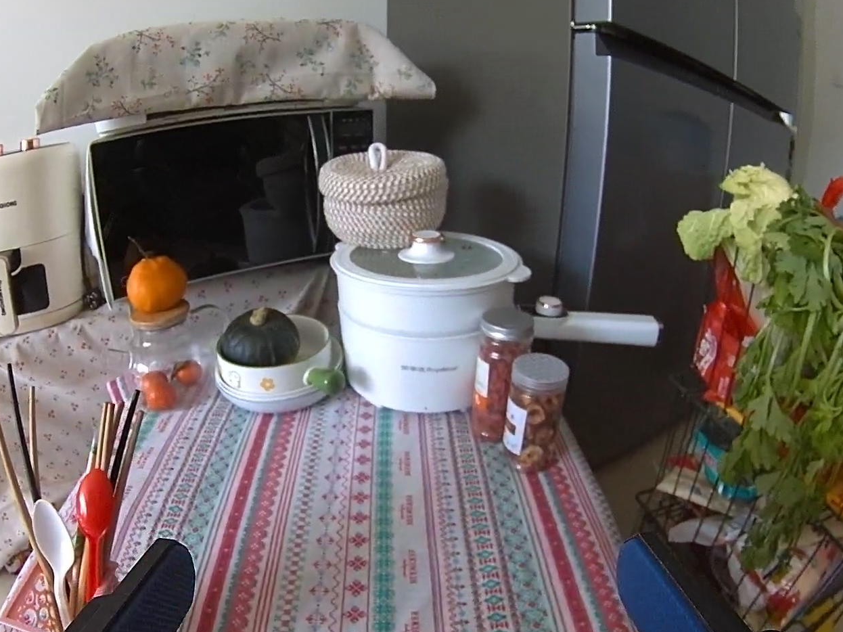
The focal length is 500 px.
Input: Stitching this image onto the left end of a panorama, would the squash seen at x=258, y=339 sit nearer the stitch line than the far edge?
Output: no
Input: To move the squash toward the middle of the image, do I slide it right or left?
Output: right
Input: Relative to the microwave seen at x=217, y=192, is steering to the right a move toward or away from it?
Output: away from
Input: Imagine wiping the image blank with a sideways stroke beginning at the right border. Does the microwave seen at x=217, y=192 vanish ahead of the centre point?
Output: no
